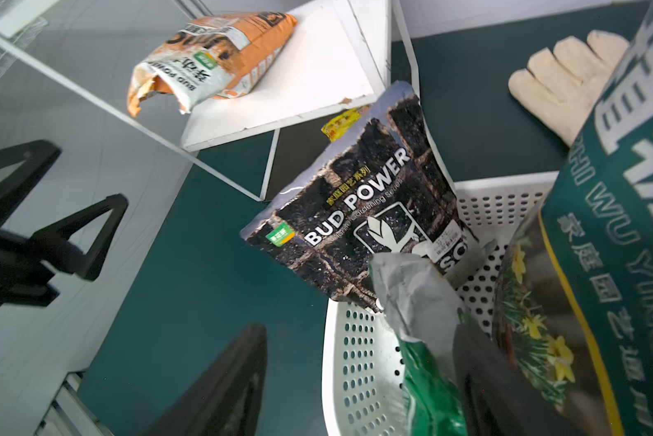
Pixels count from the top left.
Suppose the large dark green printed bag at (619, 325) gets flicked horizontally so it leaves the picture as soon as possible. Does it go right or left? Right
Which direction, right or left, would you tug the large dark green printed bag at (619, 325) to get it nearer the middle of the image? Left
